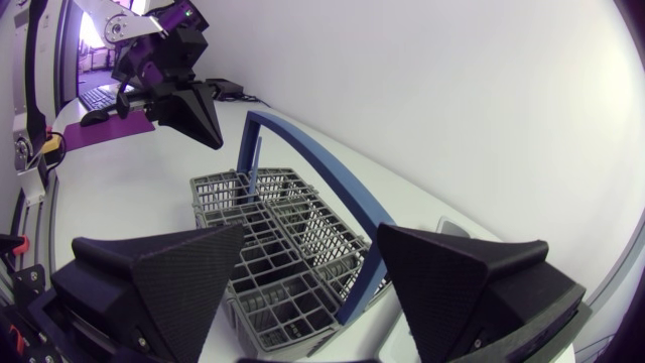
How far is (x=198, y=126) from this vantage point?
0.23 metres

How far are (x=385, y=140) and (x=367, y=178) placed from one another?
0.599ft

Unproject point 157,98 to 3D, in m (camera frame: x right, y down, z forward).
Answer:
(-0.160, -0.074, 0.188)

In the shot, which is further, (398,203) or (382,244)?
(398,203)

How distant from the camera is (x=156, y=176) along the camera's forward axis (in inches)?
16.01

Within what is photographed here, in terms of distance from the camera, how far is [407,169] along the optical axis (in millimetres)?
711

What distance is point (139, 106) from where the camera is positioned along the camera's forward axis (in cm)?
18.2

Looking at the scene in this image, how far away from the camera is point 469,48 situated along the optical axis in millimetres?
485

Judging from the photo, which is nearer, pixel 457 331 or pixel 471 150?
pixel 457 331

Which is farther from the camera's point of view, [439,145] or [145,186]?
[439,145]

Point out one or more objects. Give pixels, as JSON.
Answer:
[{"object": "basket", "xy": [272, 262]}]

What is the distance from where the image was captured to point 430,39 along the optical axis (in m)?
0.55

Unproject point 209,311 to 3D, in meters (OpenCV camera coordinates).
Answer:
(-0.038, 0.052, 0.067)

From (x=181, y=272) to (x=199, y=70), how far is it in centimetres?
182.0

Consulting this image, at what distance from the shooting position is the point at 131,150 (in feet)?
1.49

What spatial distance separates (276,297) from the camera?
0.519 ft

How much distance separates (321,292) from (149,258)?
15.7 centimetres

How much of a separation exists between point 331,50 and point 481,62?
0.53m
